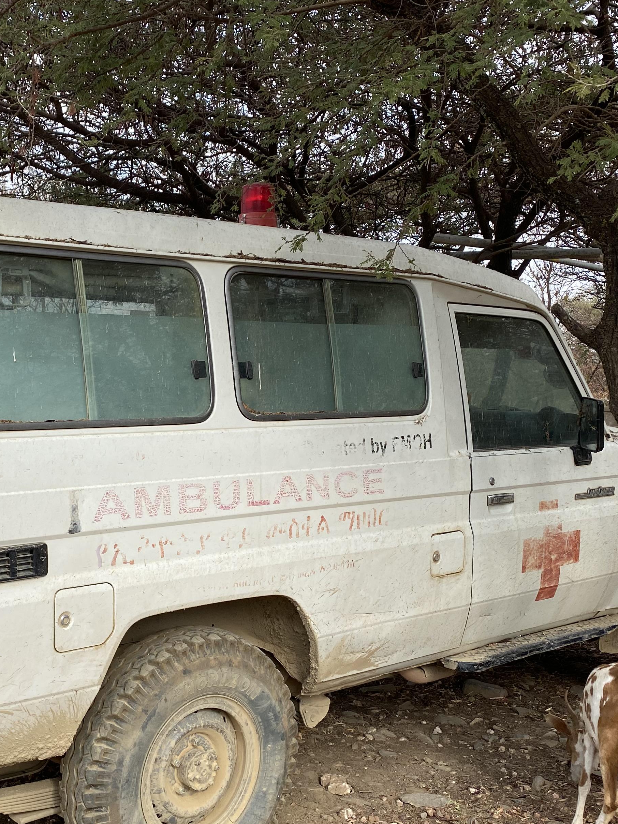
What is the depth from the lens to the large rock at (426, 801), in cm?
413.3
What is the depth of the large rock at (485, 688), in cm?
550.4
